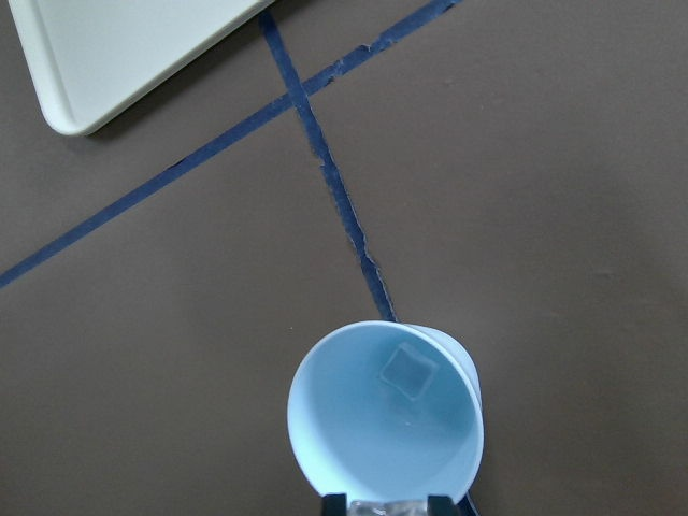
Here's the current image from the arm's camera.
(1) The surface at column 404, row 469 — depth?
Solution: 9.1 in
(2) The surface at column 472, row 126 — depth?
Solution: 10.3 in
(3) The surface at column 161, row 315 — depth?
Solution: 13.0 in
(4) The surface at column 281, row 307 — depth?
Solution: 11.7 in
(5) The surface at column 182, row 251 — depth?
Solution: 12.8 in
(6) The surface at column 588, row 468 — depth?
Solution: 9.3 in
